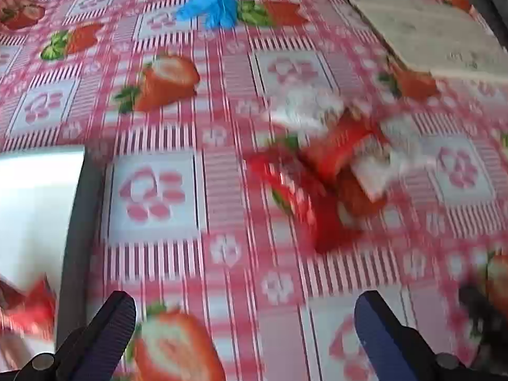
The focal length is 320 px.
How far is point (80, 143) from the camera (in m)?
0.241
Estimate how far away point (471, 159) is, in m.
0.239
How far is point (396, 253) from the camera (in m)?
0.200
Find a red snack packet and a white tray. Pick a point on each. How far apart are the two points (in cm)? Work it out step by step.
Red snack packet: pixel (276, 166), depth ≈ 20.6 cm
White tray: pixel (18, 215), depth ≈ 20.5 cm
Gap across the image ≈ 20.0 cm
Depth gap = 20.6 − 20.5 = 0.1 cm
Distance = √(gap across the image² + depth gap²) = √(20.0² + 0.1²) = 20.0 cm
